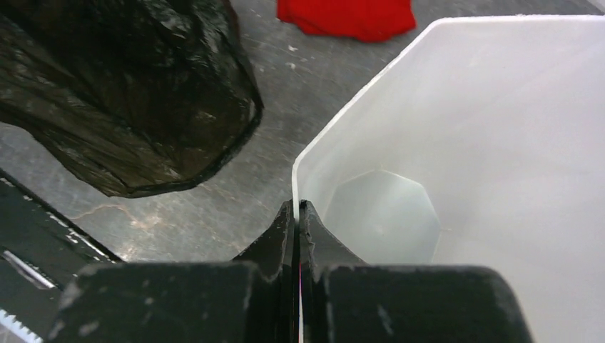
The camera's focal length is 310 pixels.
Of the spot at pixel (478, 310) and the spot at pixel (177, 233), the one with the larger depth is the spot at pixel (177, 233).
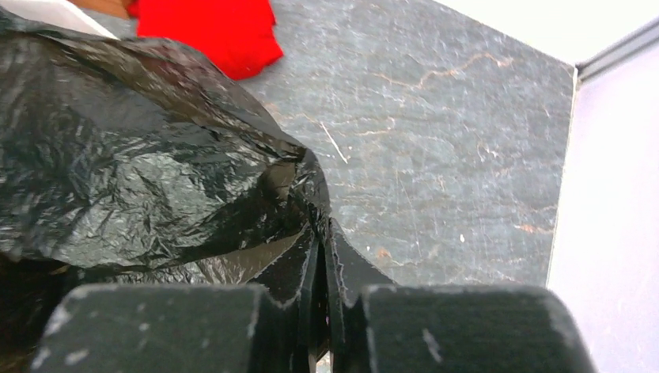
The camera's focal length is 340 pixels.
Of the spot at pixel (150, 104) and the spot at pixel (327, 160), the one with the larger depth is the spot at pixel (327, 160).
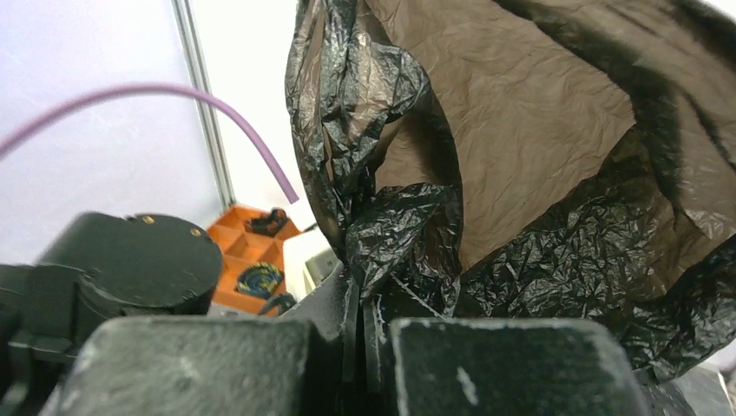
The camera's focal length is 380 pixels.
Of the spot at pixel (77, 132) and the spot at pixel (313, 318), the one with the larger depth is the spot at pixel (77, 132).
